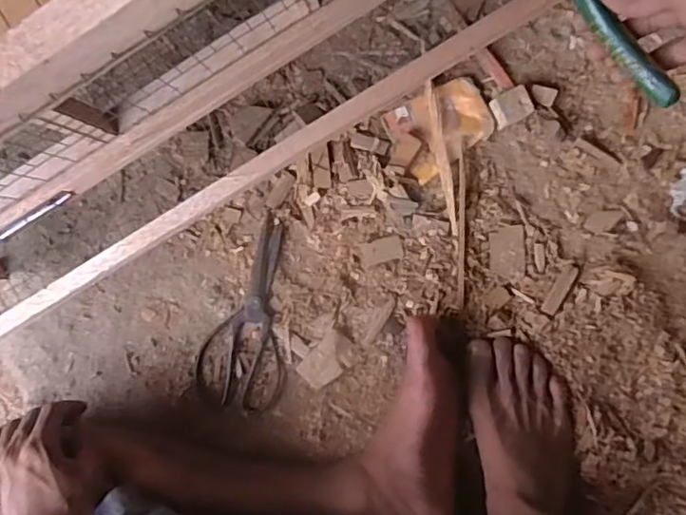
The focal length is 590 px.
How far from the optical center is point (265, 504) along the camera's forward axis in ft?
1.793

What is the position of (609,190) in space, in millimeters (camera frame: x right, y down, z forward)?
(253, -64, 563)

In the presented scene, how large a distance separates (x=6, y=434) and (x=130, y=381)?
134mm

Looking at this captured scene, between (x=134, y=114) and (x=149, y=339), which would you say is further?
(x=149, y=339)

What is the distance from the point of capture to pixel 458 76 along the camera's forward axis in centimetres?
58.5

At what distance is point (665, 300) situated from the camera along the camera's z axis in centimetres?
56.5

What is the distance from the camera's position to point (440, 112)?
0.581 m

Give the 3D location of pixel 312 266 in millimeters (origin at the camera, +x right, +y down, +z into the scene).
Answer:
(-32, 9, 615)

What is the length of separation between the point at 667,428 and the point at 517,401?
5.79 inches

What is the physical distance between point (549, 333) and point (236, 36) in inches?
15.27

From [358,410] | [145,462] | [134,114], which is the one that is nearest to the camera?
[134,114]

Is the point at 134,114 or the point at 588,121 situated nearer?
the point at 134,114

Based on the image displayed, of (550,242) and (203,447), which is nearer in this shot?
(550,242)

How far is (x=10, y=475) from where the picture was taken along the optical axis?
480 mm

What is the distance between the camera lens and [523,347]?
572mm

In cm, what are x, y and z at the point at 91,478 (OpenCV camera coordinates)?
(-21.2, 18.7, 50.2)

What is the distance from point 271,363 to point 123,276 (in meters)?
0.181

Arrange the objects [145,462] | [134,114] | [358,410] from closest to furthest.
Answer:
[134,114] → [145,462] → [358,410]

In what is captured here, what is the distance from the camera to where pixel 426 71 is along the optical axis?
502 millimetres

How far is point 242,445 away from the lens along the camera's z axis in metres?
0.616

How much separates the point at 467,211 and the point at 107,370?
1.334 ft

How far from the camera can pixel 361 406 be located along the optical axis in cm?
60.1

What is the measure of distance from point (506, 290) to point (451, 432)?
14.7 cm
